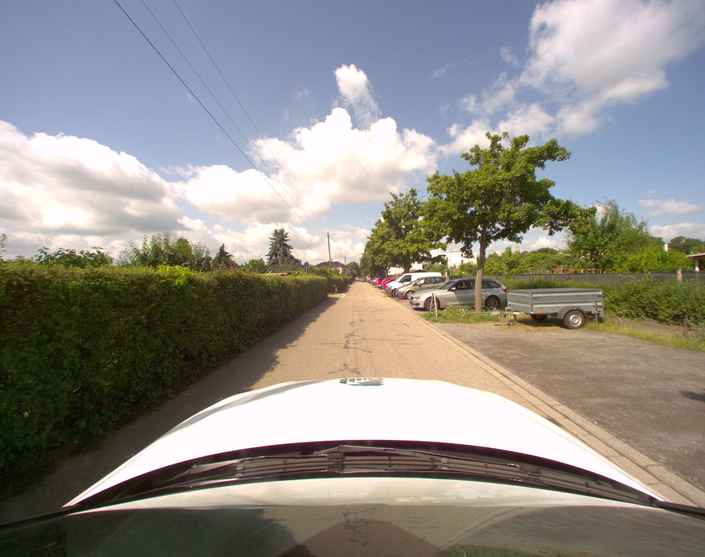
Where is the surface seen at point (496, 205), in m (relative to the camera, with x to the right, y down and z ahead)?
(5.00, -2.50, 9.23)

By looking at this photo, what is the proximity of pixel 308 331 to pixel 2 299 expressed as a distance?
6.25 metres

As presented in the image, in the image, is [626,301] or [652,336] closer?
[652,336]

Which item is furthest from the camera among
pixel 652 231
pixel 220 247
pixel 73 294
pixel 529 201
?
pixel 220 247

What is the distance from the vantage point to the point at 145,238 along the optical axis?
1024 centimetres

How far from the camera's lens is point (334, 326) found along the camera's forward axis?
29.3 feet

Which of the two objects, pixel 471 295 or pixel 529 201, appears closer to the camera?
pixel 529 201

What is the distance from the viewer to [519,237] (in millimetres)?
10243

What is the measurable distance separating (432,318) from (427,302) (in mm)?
2644

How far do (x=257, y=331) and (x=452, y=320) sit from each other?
633 cm

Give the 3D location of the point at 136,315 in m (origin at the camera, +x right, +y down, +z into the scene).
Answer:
(-2.42, 0.41, 3.09)

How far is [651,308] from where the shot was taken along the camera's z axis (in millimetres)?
8191

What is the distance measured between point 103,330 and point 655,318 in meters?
13.1

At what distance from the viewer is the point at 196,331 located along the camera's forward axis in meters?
4.24

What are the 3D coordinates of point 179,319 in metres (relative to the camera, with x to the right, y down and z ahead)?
(-2.42, 0.56, 3.84)

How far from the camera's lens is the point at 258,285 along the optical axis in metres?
6.90

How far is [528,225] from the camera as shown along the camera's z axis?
9.40 metres

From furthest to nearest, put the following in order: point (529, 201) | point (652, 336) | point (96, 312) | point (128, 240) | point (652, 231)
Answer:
point (652, 231) → point (128, 240) → point (529, 201) → point (652, 336) → point (96, 312)

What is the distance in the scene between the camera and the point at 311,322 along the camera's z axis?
962cm

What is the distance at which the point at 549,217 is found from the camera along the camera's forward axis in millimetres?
8171

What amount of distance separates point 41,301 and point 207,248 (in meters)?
11.5

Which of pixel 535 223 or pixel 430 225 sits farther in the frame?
pixel 430 225

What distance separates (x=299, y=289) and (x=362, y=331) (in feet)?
16.6
